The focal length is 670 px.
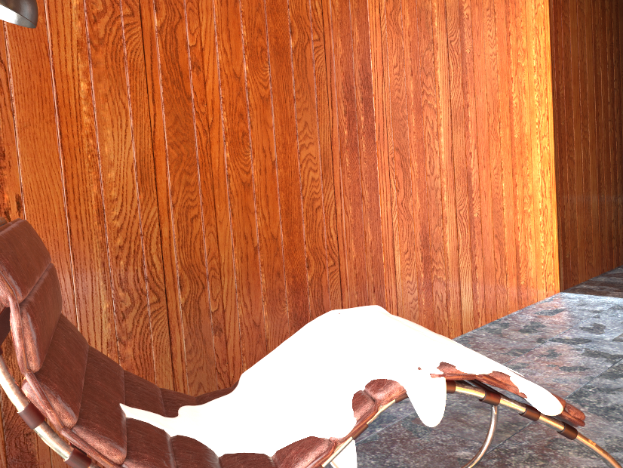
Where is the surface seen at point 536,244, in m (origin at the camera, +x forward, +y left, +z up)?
(4.00, -1.35, -0.07)

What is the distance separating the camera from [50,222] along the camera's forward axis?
1.91 metres

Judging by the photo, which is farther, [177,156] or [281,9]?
[281,9]

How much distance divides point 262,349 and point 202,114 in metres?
0.88

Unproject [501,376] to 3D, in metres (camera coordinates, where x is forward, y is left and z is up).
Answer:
(1.35, -0.38, -0.29)

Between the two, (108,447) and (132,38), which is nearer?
(108,447)

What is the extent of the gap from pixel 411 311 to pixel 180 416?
5.86 ft

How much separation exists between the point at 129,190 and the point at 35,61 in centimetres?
46

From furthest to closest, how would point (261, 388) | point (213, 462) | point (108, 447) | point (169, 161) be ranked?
point (169, 161)
point (261, 388)
point (213, 462)
point (108, 447)

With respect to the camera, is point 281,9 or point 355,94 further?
point 355,94

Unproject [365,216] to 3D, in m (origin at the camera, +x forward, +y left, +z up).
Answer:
(2.88, -0.23, 0.08)

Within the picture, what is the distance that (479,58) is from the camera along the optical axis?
137 inches

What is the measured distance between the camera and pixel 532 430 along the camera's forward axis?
7.43 ft

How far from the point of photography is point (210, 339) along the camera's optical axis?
2.32 meters

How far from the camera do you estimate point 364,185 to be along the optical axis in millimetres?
2872

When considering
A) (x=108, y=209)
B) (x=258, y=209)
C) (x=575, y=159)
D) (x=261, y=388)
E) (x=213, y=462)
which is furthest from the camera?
(x=575, y=159)

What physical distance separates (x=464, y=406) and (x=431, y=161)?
1.21 metres

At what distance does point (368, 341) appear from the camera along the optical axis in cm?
150

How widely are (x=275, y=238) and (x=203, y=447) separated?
121 cm

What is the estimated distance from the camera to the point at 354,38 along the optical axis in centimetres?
280

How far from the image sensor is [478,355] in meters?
1.50

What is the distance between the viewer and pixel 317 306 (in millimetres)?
2693

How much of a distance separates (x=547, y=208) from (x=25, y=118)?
3.17 metres
